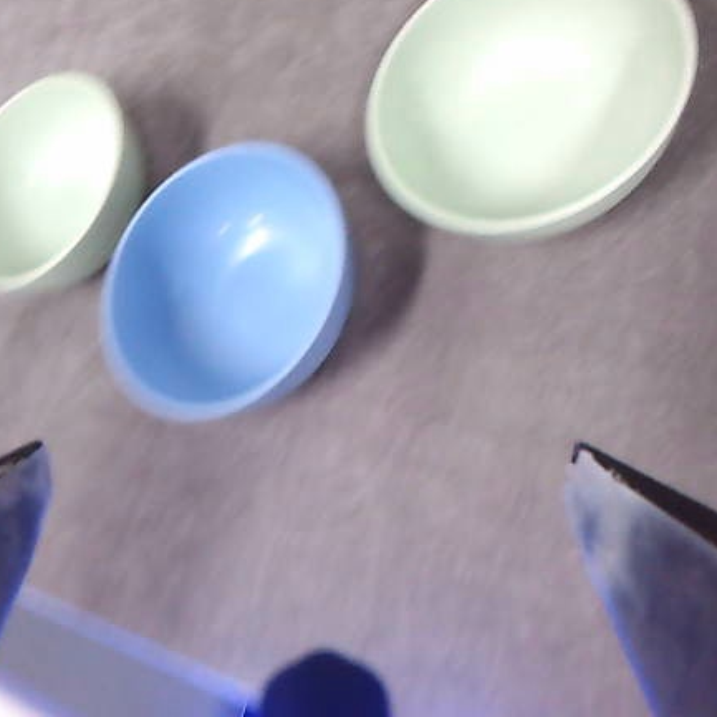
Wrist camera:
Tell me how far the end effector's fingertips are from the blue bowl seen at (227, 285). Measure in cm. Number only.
29.5
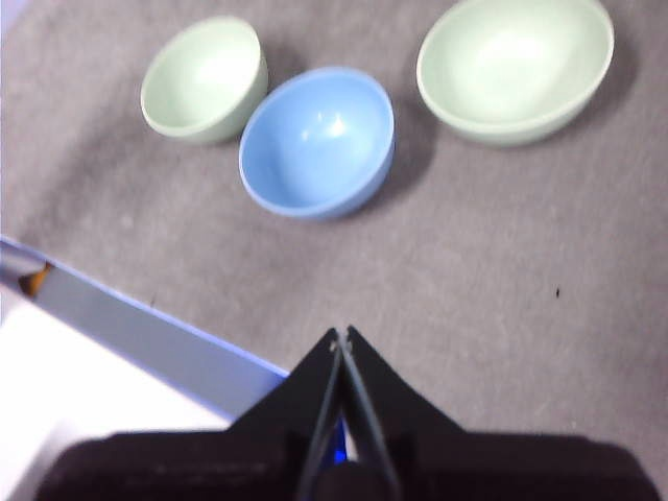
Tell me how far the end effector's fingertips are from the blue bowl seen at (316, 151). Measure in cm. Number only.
32.7
